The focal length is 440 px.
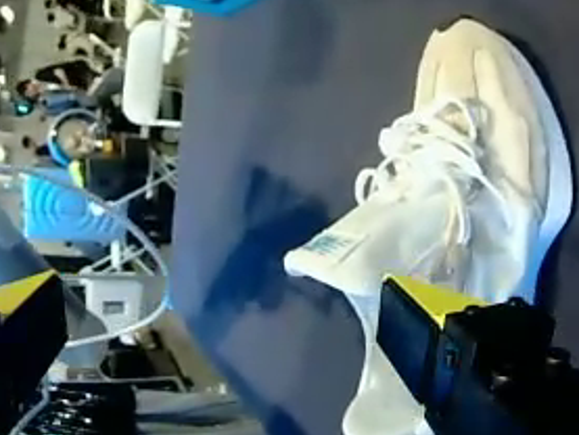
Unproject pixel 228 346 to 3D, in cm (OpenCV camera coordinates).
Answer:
(-9.6, 22.2, 72.7)

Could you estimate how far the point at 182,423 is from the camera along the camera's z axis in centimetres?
158.6

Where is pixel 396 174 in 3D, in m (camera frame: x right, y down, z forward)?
(0.065, -0.024, 0.260)

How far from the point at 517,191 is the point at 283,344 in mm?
405

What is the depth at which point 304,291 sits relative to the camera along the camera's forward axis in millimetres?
531

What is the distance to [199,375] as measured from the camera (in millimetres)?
3152

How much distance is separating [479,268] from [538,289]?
85 millimetres

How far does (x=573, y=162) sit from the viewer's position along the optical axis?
0.794ft

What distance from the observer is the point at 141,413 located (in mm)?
1523

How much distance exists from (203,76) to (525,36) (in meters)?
0.69

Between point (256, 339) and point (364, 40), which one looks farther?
point (256, 339)

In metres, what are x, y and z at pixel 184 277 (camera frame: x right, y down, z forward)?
(-0.225, 0.136, 0.949)

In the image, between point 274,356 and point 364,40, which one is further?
point 274,356

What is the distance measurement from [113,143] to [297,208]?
2.61m

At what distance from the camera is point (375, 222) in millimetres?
220

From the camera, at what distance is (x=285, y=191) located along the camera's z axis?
56.8 centimetres

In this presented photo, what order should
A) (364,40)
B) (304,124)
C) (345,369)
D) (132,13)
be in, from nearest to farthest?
1. (364,40)
2. (345,369)
3. (304,124)
4. (132,13)

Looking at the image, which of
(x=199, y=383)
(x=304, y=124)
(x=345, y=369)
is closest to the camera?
(x=345, y=369)

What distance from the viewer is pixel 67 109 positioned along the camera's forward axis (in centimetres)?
300.8

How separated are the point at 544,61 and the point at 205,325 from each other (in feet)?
2.42

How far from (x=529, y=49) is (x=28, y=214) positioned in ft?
11.07

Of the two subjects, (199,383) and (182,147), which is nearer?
(182,147)

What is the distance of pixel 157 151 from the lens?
3.03 m
